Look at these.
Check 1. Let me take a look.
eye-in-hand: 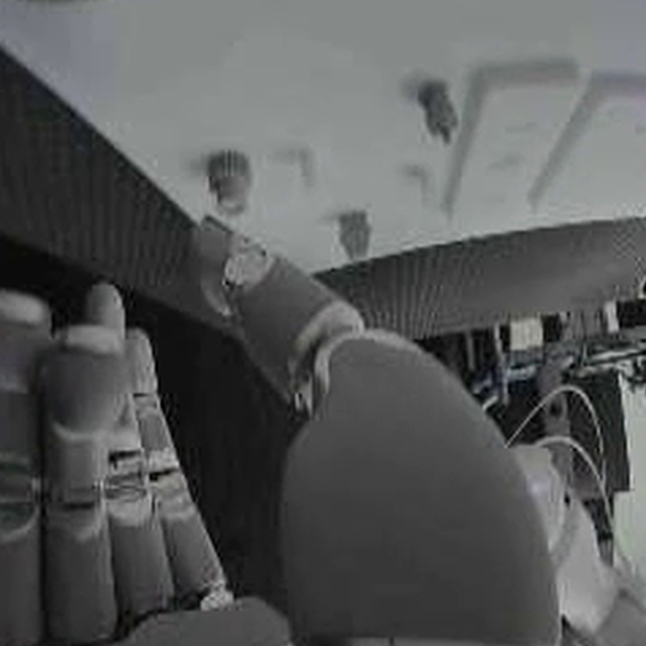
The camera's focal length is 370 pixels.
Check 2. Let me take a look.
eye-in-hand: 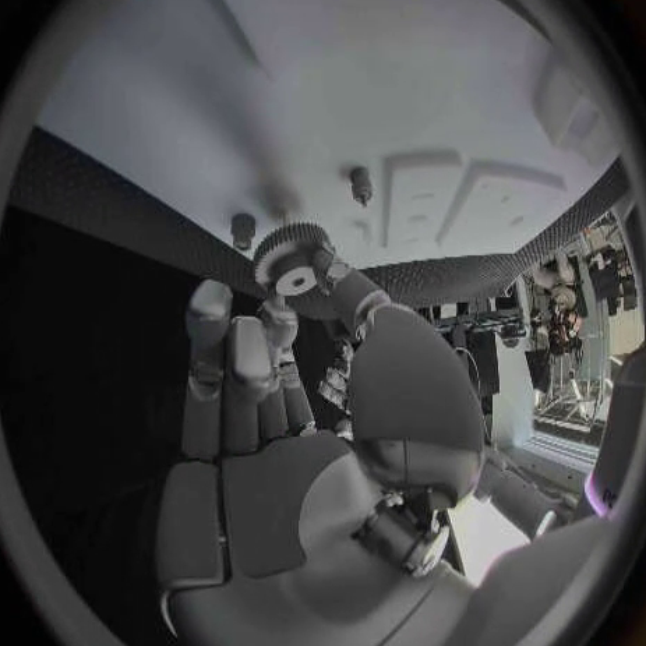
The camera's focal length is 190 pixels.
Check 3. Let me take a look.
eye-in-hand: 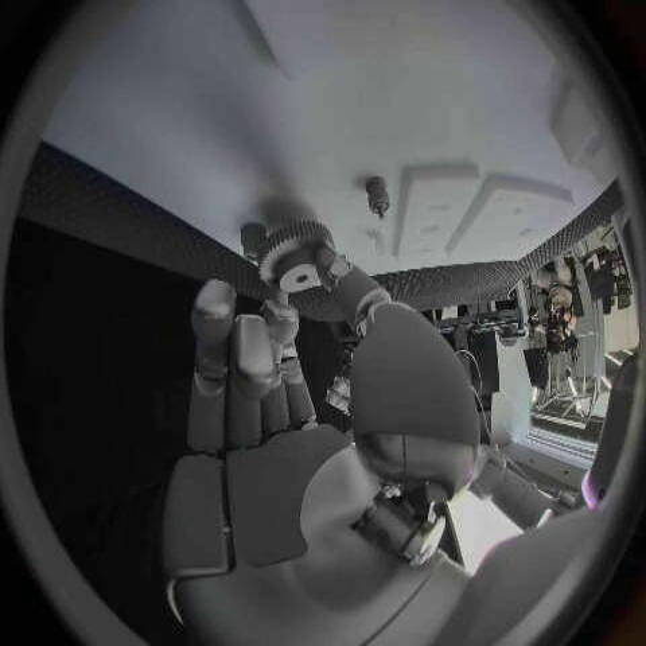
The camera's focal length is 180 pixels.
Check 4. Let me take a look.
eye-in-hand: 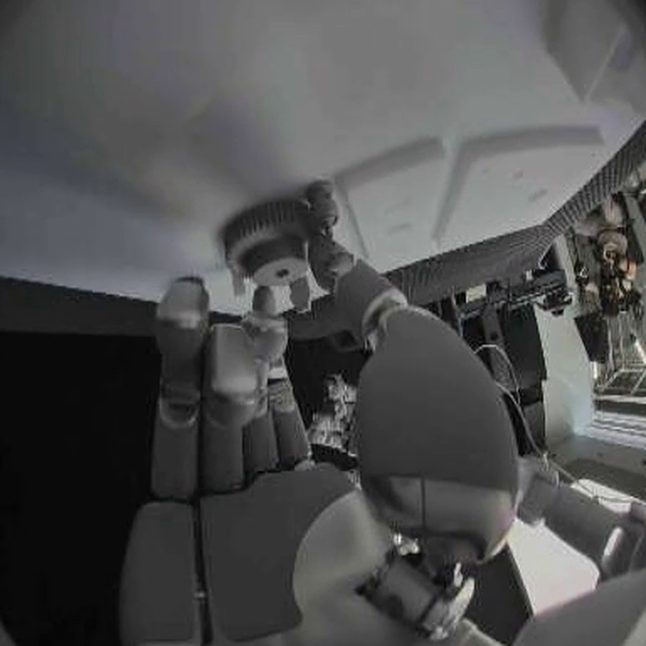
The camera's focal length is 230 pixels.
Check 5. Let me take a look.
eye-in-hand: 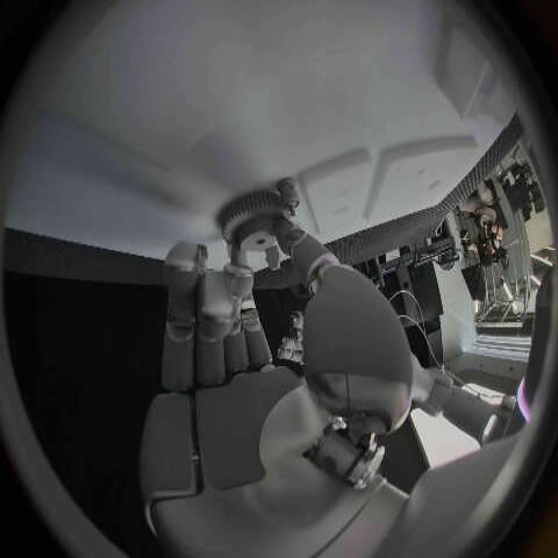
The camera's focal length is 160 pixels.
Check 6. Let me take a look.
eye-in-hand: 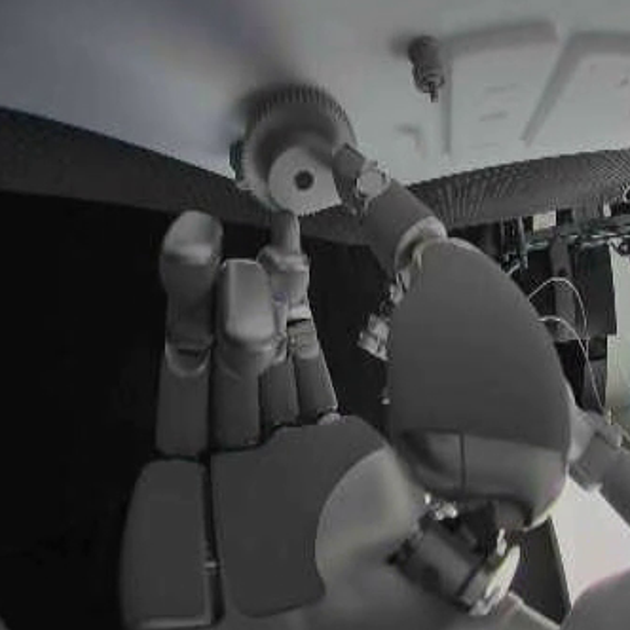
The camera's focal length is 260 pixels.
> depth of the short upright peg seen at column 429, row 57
6.8cm.
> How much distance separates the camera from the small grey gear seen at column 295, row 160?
10.6cm.
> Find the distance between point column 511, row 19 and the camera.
4.9cm.
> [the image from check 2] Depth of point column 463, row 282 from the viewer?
33.8cm.
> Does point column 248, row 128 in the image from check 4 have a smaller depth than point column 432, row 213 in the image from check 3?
Yes.
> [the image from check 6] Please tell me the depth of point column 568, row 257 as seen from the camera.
65.9cm.
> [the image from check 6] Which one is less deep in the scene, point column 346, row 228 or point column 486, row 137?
Point column 486, row 137.
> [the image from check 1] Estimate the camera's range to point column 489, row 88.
14.3cm.
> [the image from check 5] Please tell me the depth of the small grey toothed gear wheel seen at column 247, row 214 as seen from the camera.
10.5cm.
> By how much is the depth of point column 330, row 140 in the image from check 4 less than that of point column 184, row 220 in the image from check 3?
3.1cm.
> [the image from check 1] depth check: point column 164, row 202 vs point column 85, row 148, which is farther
Point column 164, row 202.
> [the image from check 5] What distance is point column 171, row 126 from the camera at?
4.2cm.
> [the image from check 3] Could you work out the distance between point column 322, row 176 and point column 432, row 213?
8.6cm.
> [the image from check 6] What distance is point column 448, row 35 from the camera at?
6.5cm.
